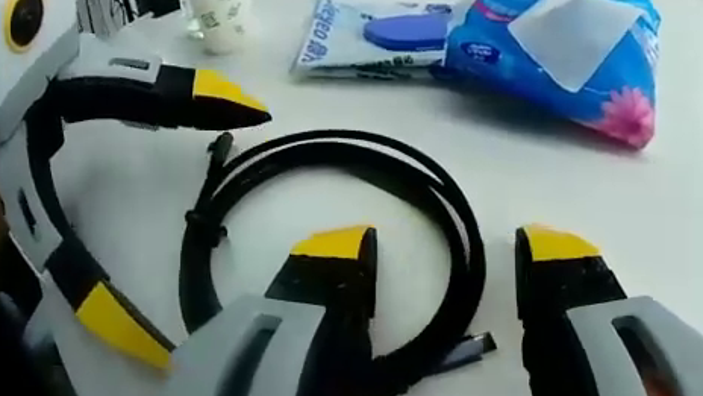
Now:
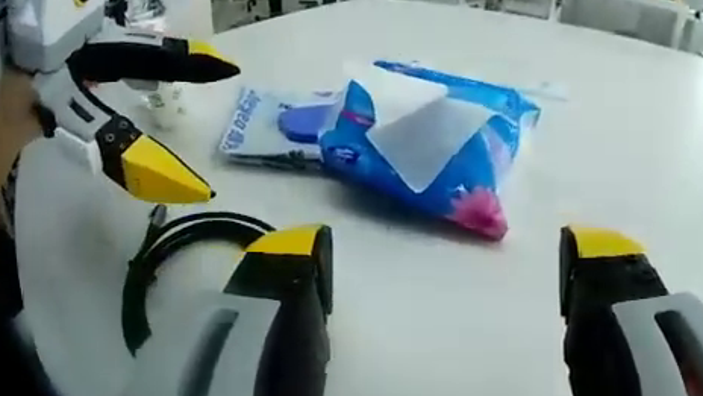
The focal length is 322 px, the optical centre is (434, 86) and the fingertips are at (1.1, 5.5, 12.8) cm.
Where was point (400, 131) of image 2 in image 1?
[546, 26]
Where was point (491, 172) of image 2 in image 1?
[649, 72]
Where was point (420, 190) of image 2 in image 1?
[574, 89]
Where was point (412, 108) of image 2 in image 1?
[559, 1]
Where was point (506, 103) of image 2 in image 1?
[643, 7]
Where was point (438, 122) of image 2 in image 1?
[585, 18]
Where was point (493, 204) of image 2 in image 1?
[641, 108]
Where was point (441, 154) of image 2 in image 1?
[594, 51]
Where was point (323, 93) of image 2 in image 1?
[409, 4]
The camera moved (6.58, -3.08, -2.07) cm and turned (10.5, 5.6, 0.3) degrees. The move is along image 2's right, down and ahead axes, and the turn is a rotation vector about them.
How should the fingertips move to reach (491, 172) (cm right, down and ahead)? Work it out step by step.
In image 1: (649, 72)
Lens distortion: too large to triangulate
Estimated depth ≈ 18.4 cm
Right of the camera ≈ 3.4 cm
Down from the camera ≈ 5.1 cm
Offset = (right, down, depth) - fingertips = (3.4, 5.1, 18.4) - (1.1, 5.5, 12.8) = (2.3, -0.4, 5.6) cm
Is that point where the fingertips would close? no
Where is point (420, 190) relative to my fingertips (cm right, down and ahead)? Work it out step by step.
In image 1: (574, 89)
Lens distortion: small
Without the rotation = (574, 89) rotated by (-10.5, -5.6, -0.3) degrees = (540, 147)
Parallax in x = 540 - 420 = 120 px
Pixels from centre = 540 - 434 = 106 px
Depth = (focal length · move right - pixels from centre · move ahead) / parallax = (322 · 6.58 - 106 · (-2.07)) / 120 = (2118.76 - (-219.42)) / 120 = 2338.18 / 120 = 19.5 cm
Right of the camera ≈ -0.9 cm
Down from the camera ≈ 6.6 cm
Offset = (right, down, depth) - fingertips = (-0.9, 6.6, 19.5) - (1.1, 5.5, 12.8) = (-2.0, 1.1, 6.7) cm
Is that point where the fingertips would close? no
